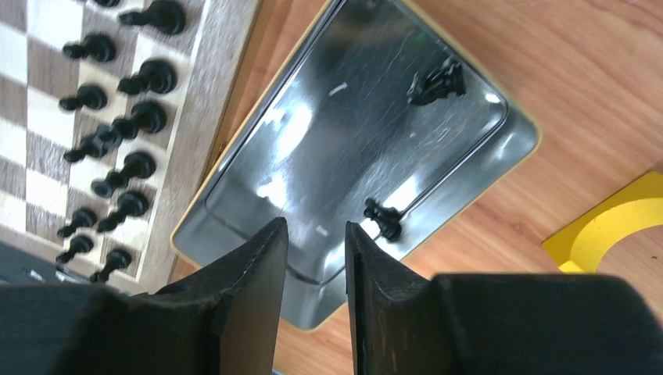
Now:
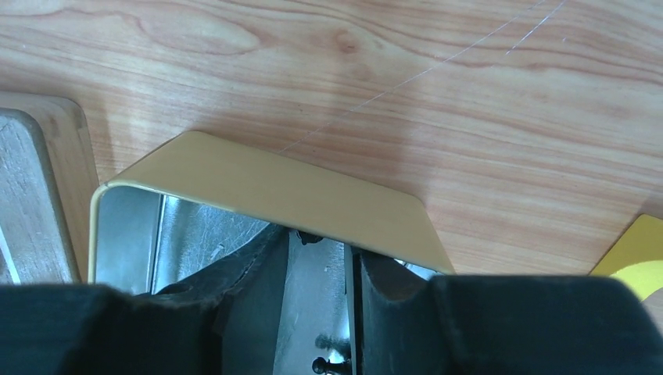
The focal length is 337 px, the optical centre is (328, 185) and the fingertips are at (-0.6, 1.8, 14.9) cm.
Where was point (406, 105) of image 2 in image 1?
[535, 20]
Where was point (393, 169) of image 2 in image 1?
[501, 68]
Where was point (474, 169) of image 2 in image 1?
[557, 90]
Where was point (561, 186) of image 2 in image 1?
[609, 127]
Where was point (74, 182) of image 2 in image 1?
out of view
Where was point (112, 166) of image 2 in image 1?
out of view
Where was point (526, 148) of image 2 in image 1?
[600, 86]
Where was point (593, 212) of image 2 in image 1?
[620, 157]
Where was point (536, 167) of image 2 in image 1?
[599, 105]
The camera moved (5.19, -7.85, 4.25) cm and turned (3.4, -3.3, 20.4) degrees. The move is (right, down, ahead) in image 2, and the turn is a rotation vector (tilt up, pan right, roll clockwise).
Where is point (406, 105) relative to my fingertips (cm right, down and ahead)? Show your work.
Same point in image 1: (535, 20)
Lens distortion: small
Corrected for the turn = (535, 20) rotated by (-3.4, 3.3, -20.4) degrees = (487, -25)
Parallax in y = -25 − 105 = -130 px
Pixels from centre = -25 − 185 = -210 px
Depth = (focal length × move down − pixels from centre × move ahead) / parallax = (337 × (-7.85) − (-210) × 4.25) / (-130) = (-2645.45 − (-892.5)) / (-130) = -1752.95 / (-130) = 13.5 cm
Right of the camera = (x − centre x) × depth / focal length = (406 − 328) × 13.5 / 337 = 3.1 cm
Down from the camera = (y − centre y) × depth / focal length = (105 − 185) × 13.5 / 337 = -3.2 cm
Offset = (right, down, depth) − fingertips = (3.1, -3.2, 13.5) − (-0.6, 1.8, 14.9) = (3.7, -5.0, -1.4) cm
Between the fingers? no
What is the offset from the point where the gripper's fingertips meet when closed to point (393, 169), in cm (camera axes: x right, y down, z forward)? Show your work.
Same point in image 1: (501, 68)
Lens distortion: small
Corrected for the turn = (501, 68) rotated by (-3.4, 3.3, -20.4) degrees = (472, 31)
Parallax in y = 31 − 169 = -138 px
Pixels from centre = 31 − 185 = -154 px
Depth = (focal length × move down − pixels from centre × move ahead) / parallax = (337 × (-7.85) − (-154) × 4.25) / (-138) = (-2645.45 − (-654.5)) / (-138) = -1990.95 / (-138) = 14.4 cm
Right of the camera = (x − centre x) × depth / focal length = (393 − 328) × 14.4 / 337 = 2.8 cm
Down from the camera = (y − centre y) × depth / focal length = (169 − 185) × 14.4 / 337 = -0.7 cm
Offset = (right, down, depth) − fingertips = (2.8, -0.7, 14.4) − (-0.6, 1.8, 14.9) = (3.4, -2.5, -0.5) cm
Between the fingers? no
